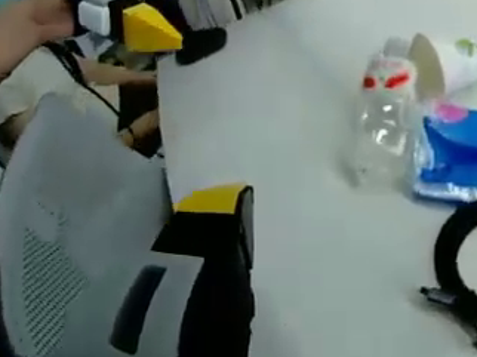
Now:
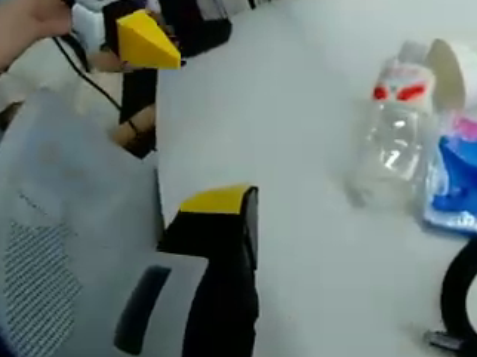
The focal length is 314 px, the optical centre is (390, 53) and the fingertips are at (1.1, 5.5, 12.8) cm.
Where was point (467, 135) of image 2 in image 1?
[447, 118]
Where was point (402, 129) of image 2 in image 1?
[389, 113]
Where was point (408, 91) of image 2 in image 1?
[394, 80]
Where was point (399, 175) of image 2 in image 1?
[391, 151]
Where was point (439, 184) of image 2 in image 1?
[426, 159]
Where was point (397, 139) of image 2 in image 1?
[387, 120]
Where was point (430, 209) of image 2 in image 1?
[418, 181]
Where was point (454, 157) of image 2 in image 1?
[437, 136]
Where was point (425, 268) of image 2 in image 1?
[417, 235]
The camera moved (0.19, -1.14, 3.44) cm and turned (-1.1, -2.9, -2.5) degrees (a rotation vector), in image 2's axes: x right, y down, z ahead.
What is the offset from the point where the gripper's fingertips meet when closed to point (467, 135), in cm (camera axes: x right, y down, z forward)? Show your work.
In image 1: (447, 118)
Lens distortion: too large to triangulate
Estimated depth ≈ 25.9 cm
Right of the camera ≈ 6.7 cm
Down from the camera ≈ 7.1 cm
From the fingertips = (right, down, depth) - fingertips = (6.7, 7.1, 25.9) - (1.1, 5.5, 12.8) = (5.6, 1.6, 13.1) cm
If I closed now, would that point be between the fingertips? no
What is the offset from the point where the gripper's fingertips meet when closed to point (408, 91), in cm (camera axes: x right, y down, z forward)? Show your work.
In image 1: (394, 80)
Lens distortion: small
With the camera's turn undone = (394, 80) rotated by (1.1, 2.9, 2.5) degrees = (409, 74)
Parallax in y = 74 - 91 = -17 px
Pixels from centre = 74 - 53 = 21 px
Depth = (focal length * move down - pixels from centre * move ahead) / parallax = (314 * (-1.14) - 21 * 3.44) / (-17) = (-357.96 - 72.24) / (-17) = -430.2 / (-17) = 25.3 cm
Right of the camera = (x - centre x) * depth / focal length = (408 - 390) * 25.3 / 314 = 1.5 cm
Down from the camera = (y - centre y) * depth / focal length = (91 - 53) * 25.3 / 314 = 3.1 cm
From the fingertips = (right, down, depth) - fingertips = (1.5, 3.1, 25.3) - (1.1, 5.5, 12.8) = (0.4, -2.4, 12.5) cm
If I closed now, would that point be between the fingertips? no
